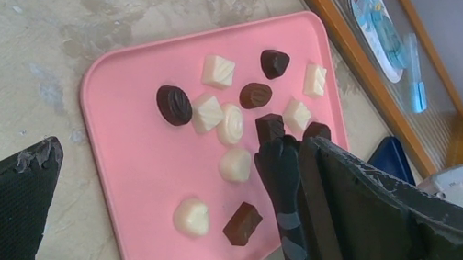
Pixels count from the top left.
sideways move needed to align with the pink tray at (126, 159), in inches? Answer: left 2.2 in
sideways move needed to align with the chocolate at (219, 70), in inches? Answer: right 0.7 in
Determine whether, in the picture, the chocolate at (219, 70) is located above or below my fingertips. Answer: above
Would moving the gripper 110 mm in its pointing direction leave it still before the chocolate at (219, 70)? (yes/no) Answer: yes
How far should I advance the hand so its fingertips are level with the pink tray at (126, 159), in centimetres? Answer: around 7.7 cm
